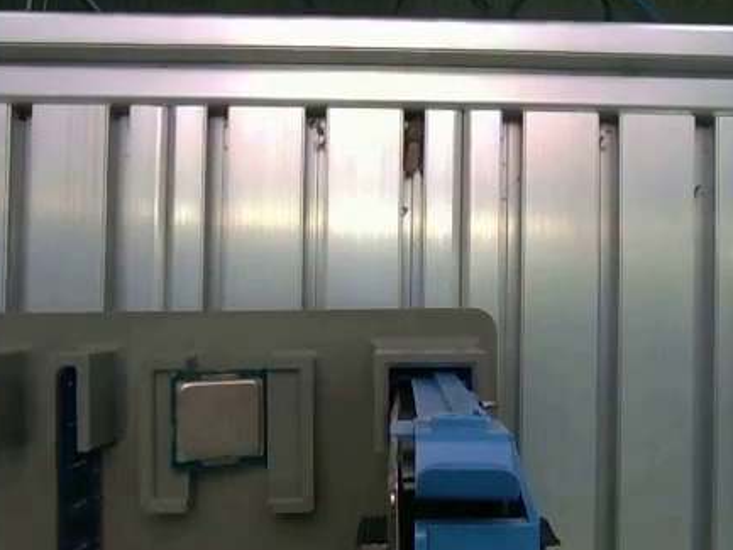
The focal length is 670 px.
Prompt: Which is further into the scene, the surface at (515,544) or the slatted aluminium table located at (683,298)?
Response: the slatted aluminium table located at (683,298)

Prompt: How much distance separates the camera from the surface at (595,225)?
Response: ~27.0 centimeters

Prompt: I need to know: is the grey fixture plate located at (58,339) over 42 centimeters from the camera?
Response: no

